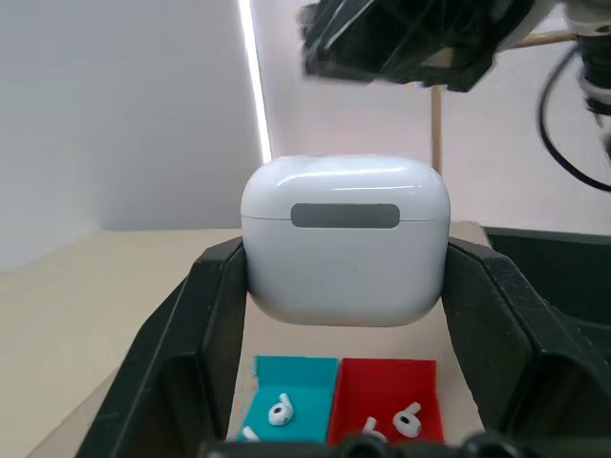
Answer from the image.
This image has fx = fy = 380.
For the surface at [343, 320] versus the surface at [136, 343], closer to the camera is the surface at [136, 343].
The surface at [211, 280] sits 7.8 cm from the camera.
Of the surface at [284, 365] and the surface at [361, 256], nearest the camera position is the surface at [361, 256].
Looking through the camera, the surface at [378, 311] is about 8.9 cm away.
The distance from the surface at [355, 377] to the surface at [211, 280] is 24.5 cm.
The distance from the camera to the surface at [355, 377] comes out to 29.1 cm.
